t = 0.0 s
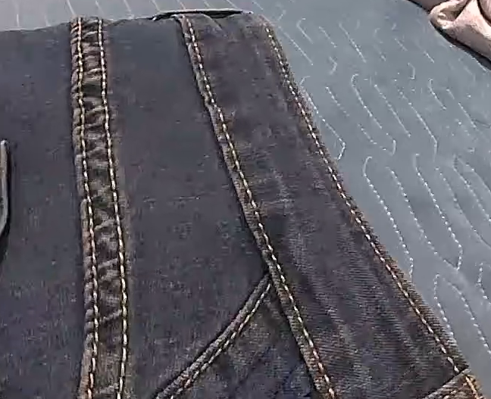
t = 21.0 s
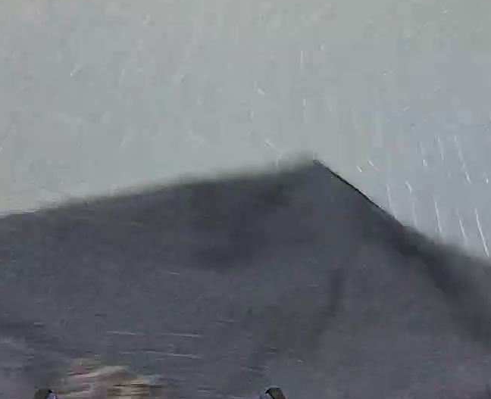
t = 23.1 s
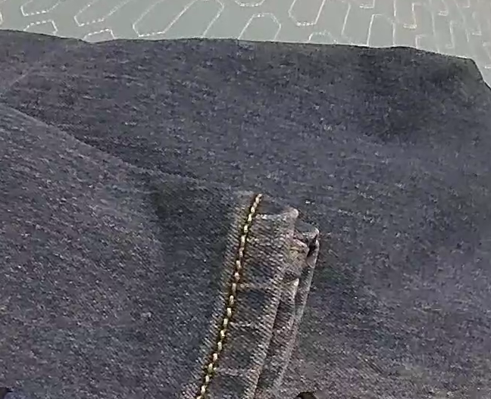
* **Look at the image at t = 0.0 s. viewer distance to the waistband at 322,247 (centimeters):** 14.1
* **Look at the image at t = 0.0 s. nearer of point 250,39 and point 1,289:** point 1,289
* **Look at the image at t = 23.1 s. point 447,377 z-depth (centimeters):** 12.0
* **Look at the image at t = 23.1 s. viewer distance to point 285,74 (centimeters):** 17.7
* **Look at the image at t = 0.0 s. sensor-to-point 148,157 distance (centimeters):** 14.8
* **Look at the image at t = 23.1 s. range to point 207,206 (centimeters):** 12.8
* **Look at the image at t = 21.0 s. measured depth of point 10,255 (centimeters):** 21.0
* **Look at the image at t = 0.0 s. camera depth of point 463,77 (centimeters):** 32.7
